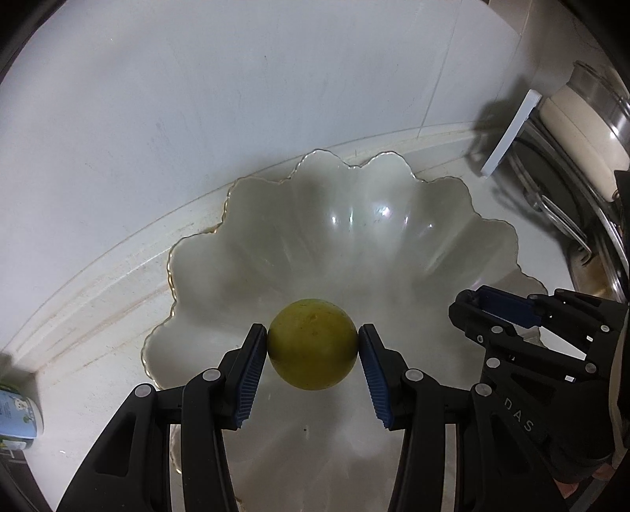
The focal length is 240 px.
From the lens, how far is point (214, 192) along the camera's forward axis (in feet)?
0.534

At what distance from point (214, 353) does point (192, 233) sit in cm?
9.3

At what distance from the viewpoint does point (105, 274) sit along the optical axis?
0.472 feet

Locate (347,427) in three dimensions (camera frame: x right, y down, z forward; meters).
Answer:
(0.025, 0.114, 0.144)

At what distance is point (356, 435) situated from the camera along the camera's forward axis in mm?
141

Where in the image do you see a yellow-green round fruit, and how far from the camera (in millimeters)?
(313, 345), 96 millimeters

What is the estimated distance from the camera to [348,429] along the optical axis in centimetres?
14.3

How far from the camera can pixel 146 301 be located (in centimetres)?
18.5

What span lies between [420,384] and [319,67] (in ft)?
0.574

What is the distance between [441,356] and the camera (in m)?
0.166

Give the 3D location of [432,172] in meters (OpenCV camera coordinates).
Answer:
(0.156, -0.124, 0.273)

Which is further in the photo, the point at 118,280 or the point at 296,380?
the point at 118,280

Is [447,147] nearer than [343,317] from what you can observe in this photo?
No

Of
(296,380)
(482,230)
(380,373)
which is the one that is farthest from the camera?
(482,230)

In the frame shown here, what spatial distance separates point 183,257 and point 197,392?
0.304 feet

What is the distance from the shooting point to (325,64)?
0.378 ft

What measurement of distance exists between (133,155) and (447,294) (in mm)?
250

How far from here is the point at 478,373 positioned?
0.151 m
